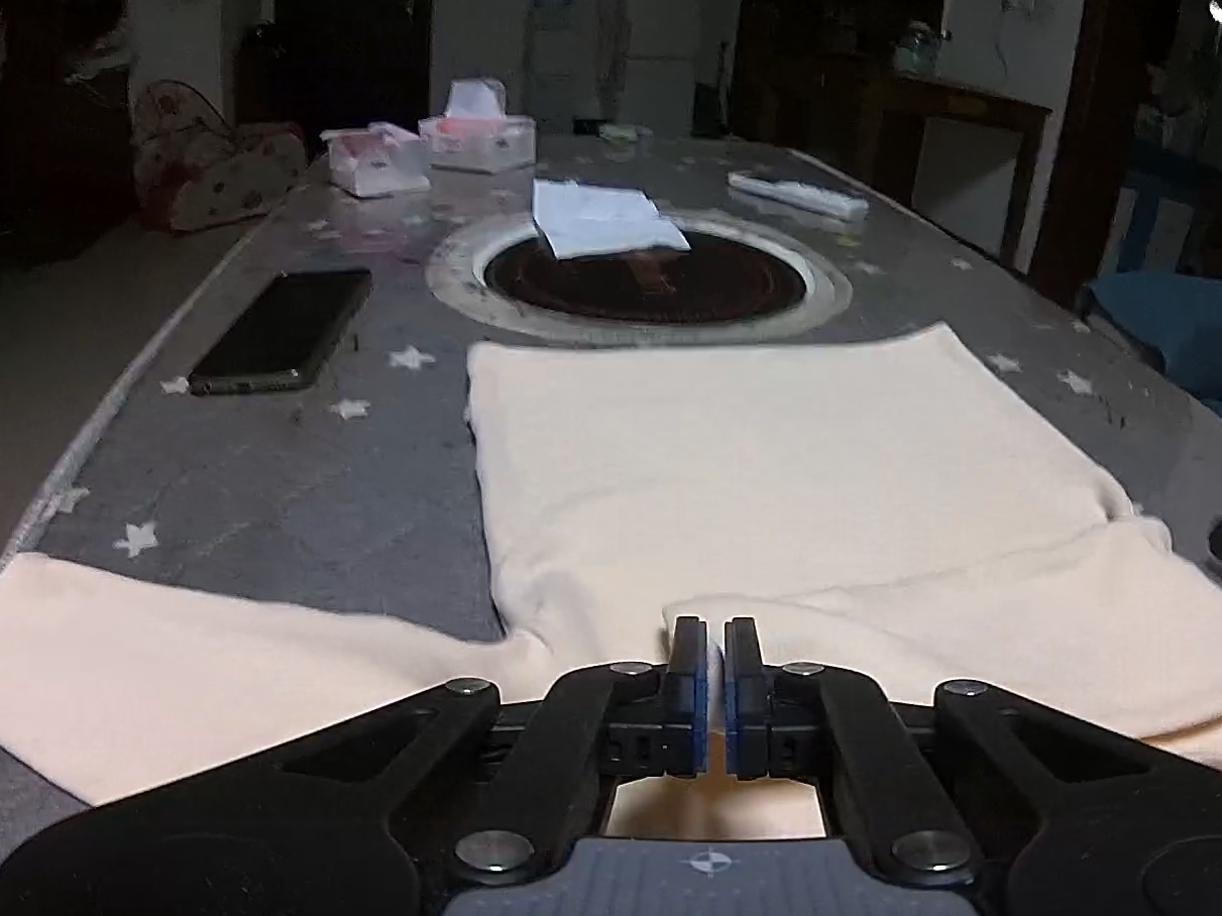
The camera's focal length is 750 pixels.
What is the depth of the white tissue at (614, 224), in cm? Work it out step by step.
Real size ≈ 12.6 cm
Opposite edges: (534, 218), (680, 230)
Apparent size = √((680 − 534)² + (230 − 218)²) = 146 px
Depth = focal length × real size / apparent size = 750 × 12.6 / 146 = 64.7 cm
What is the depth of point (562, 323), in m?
0.44
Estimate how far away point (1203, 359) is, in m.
1.14
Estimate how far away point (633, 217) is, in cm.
63.3
